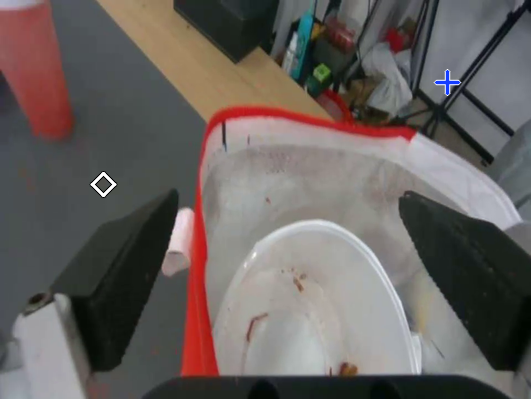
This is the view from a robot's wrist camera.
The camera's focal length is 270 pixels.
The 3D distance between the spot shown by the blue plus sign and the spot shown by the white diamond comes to three hundred seven centimetres.
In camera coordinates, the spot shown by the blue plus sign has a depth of two hundred fifty-eight centimetres.
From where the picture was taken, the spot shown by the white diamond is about forty-two centimetres away.
